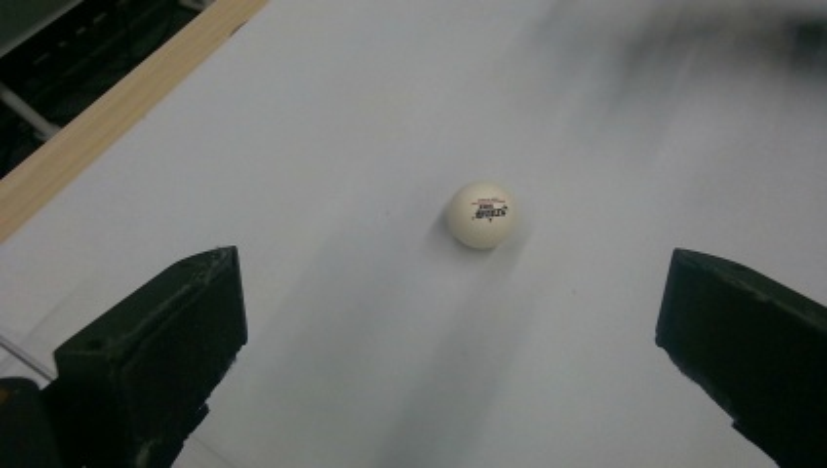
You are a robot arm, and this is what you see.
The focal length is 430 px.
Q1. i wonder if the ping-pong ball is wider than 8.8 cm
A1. No.

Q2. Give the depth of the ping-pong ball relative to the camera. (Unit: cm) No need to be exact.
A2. 24

